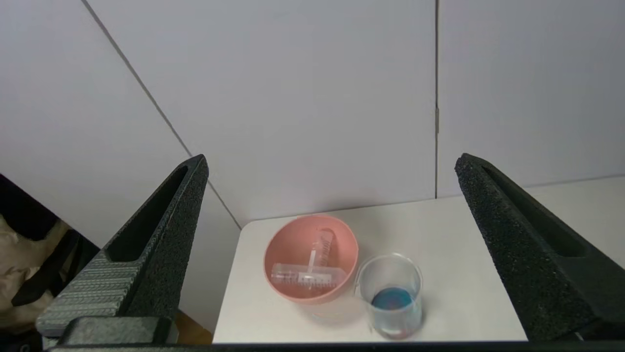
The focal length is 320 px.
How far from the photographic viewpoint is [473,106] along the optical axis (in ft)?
1.457

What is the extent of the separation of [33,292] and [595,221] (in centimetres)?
123.2

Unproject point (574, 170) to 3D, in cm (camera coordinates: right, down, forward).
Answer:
(43.4, -0.5, 51.0)

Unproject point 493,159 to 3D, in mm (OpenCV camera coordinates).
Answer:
(299, -24, 508)

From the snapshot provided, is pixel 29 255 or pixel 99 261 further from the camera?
pixel 29 255

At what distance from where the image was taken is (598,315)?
0.201 feet

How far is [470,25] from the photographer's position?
0.370m

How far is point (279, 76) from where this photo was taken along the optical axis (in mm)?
432

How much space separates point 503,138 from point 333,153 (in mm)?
260

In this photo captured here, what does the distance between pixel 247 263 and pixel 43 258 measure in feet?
2.275

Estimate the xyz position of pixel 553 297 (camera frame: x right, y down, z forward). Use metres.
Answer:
(0.056, 0.028, 0.071)

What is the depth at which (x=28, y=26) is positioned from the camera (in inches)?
15.91

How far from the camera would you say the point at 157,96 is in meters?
0.465

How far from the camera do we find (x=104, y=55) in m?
0.424

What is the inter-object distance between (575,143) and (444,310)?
1.055ft

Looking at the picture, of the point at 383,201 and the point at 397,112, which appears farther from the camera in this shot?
the point at 383,201

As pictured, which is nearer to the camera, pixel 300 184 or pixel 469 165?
pixel 469 165

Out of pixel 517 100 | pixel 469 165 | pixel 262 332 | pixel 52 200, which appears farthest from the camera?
pixel 52 200

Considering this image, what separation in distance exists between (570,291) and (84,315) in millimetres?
100

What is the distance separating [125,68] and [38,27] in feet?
0.355

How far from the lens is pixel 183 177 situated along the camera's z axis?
4.15 inches

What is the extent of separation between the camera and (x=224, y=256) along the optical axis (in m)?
0.782

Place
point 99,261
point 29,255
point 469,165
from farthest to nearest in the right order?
1. point 29,255
2. point 469,165
3. point 99,261
